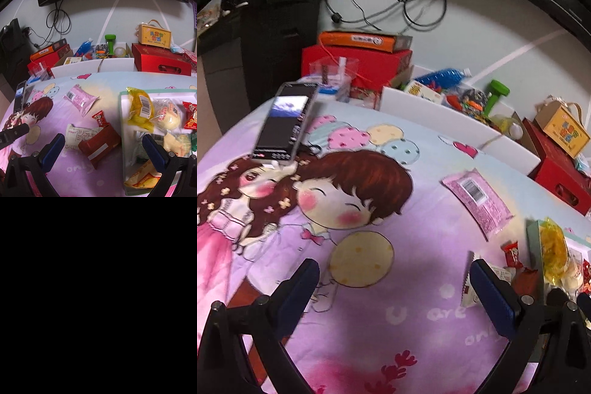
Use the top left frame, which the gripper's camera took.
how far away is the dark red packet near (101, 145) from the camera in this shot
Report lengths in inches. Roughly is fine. 6 in
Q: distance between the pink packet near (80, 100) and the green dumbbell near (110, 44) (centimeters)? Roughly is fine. 50 cm
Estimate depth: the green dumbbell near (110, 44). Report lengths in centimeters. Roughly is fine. 54 cm
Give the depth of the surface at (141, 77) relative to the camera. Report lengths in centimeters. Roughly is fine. 31 cm
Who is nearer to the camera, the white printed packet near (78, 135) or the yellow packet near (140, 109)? The yellow packet
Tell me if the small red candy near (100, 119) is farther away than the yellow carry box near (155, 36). No
